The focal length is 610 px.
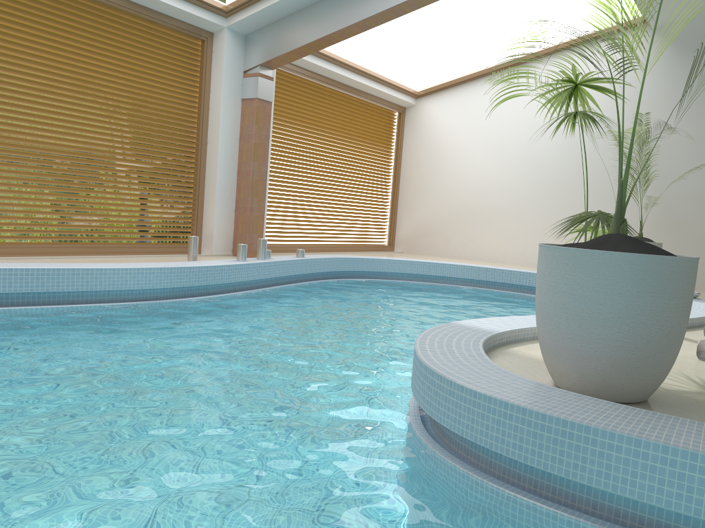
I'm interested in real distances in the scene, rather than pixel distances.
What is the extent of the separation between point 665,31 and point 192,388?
1006 centimetres

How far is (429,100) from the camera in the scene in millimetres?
12368

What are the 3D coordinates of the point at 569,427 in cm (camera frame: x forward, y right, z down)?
(207, 74, 56)

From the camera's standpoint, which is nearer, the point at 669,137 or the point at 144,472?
the point at 144,472

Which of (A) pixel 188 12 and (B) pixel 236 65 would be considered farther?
(B) pixel 236 65

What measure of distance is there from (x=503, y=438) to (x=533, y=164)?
9.72 meters

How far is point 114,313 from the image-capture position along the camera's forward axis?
16.6 feet

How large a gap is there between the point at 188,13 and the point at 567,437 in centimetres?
723

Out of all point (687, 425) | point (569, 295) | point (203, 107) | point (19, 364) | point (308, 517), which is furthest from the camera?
point (203, 107)

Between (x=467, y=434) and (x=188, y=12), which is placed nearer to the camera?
(x=467, y=434)

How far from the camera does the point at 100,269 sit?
5.36 metres

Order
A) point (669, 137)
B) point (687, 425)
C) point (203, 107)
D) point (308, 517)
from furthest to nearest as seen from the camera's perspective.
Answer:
point (669, 137) → point (203, 107) → point (687, 425) → point (308, 517)

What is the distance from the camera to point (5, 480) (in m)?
2.04

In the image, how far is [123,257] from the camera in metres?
7.18

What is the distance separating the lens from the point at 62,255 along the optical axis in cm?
680

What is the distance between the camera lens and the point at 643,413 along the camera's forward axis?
2197 millimetres

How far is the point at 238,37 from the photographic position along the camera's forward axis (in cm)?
832

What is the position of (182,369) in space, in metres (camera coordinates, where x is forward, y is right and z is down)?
(3.54, -0.98, 0.61)

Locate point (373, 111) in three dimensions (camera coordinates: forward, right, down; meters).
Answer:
(12.12, 0.42, -3.03)

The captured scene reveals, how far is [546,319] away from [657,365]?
18.5 inches

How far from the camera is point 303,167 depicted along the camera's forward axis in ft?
34.4

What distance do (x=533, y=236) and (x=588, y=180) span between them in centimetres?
137

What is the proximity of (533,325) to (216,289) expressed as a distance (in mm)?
3708
